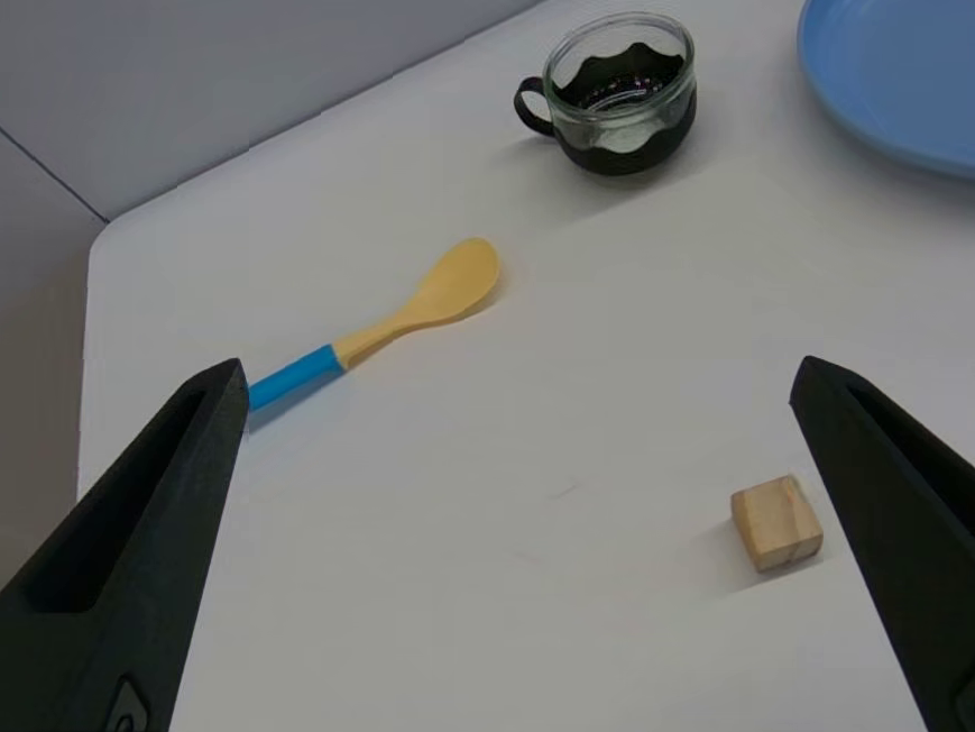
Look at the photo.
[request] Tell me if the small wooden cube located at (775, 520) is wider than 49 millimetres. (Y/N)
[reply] N.
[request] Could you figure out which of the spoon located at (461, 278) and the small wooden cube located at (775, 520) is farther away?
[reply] The spoon.
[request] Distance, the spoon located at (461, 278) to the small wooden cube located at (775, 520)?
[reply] About 0.204 metres.
